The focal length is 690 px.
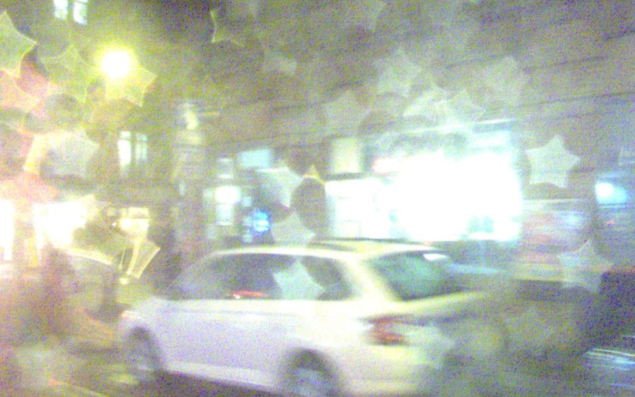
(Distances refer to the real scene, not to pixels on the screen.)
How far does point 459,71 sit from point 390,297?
5737 mm

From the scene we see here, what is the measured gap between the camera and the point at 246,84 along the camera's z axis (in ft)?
42.8

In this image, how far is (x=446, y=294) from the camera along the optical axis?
17.2 feet

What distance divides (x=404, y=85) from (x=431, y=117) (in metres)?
0.71

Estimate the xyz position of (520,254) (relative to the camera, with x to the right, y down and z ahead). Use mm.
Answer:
(2624, 709, 8755)

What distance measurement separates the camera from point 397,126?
35.1 feet

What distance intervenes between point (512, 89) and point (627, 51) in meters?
1.57

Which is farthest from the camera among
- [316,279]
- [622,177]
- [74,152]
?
[74,152]

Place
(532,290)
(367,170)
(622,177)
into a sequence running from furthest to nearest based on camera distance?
(367,170), (532,290), (622,177)

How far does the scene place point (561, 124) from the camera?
8.79 metres

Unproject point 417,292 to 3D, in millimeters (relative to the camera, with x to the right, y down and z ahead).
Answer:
(750, 683, 5118)

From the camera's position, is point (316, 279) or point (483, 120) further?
point (483, 120)

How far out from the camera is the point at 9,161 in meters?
33.6

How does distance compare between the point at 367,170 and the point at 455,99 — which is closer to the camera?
the point at 455,99

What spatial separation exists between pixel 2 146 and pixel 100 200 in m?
5.47

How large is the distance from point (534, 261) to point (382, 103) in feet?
12.1

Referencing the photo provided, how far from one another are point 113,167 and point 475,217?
26682mm

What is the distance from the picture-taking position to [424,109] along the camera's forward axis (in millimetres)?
10400

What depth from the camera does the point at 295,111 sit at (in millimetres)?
12086

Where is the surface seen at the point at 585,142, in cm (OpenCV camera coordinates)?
(340, -69, 862)

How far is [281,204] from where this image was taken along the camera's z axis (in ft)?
40.3

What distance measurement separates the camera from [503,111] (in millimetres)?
9469

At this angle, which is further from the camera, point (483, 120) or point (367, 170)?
point (367, 170)
